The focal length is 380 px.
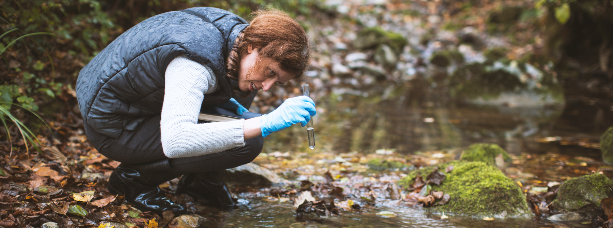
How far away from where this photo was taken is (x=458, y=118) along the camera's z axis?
5473mm

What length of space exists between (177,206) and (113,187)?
40 centimetres

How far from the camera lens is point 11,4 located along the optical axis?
11.0 ft

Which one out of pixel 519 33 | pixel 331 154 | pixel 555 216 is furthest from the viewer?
pixel 519 33

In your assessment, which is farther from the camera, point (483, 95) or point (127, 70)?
point (483, 95)

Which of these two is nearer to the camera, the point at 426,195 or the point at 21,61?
the point at 426,195

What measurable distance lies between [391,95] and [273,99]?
2747mm

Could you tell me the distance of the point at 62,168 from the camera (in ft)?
8.28

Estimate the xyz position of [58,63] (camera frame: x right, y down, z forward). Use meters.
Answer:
(-2.36, -0.48, 3.66)

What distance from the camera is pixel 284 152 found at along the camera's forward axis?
143 inches

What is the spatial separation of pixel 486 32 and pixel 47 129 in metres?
13.0

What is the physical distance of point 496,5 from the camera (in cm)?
1413

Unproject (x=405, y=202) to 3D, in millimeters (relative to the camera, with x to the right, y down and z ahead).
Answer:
(647, 578, 2525)

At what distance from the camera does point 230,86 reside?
1929 mm

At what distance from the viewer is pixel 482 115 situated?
571cm

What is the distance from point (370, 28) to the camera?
1023 cm

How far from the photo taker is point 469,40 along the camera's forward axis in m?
12.1

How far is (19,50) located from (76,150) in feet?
3.61

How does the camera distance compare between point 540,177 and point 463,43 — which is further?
point 463,43

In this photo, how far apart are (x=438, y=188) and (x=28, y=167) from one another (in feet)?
8.63

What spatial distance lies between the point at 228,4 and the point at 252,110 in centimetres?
228

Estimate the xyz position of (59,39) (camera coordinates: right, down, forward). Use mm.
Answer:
(-2458, -739, 3820)

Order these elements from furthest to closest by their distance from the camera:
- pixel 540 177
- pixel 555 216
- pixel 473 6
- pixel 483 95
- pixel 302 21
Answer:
pixel 473 6
pixel 302 21
pixel 483 95
pixel 540 177
pixel 555 216
